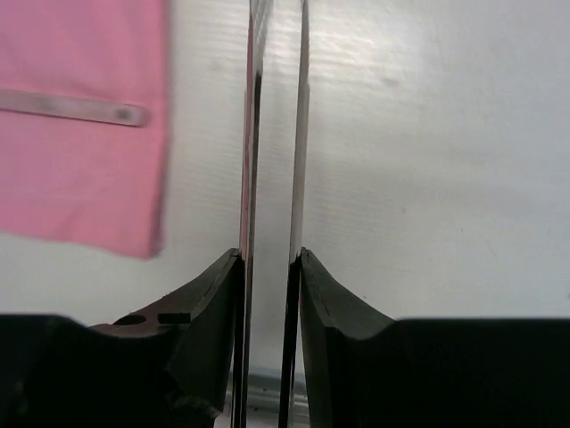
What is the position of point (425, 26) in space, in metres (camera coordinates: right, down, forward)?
(0.079, -0.106, 0.197)

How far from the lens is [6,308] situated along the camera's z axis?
0.252 m

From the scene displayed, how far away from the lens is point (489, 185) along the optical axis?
0.218 meters

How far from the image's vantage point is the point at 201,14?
19.8cm

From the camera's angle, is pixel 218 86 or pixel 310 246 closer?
pixel 218 86

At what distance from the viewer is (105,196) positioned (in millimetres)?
223

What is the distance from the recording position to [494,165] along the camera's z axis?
0.706 ft

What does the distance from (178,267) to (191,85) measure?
11.9cm

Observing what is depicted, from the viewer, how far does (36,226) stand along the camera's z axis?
0.754ft

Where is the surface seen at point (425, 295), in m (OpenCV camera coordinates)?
(0.097, 0.056, 0.239)

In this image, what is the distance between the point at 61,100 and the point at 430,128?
22.2cm

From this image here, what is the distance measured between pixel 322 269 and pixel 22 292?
0.796 feet

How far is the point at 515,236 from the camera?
22.6cm

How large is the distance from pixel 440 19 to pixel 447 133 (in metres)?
0.063

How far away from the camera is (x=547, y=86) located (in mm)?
203

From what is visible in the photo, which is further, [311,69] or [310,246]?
[310,246]

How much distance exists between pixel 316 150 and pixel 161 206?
10.6cm

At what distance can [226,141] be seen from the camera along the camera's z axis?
0.710 feet

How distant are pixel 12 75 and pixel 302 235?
200mm

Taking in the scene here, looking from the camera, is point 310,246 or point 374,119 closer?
point 374,119

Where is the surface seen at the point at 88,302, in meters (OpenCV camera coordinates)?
(-0.142, 0.064, 0.249)
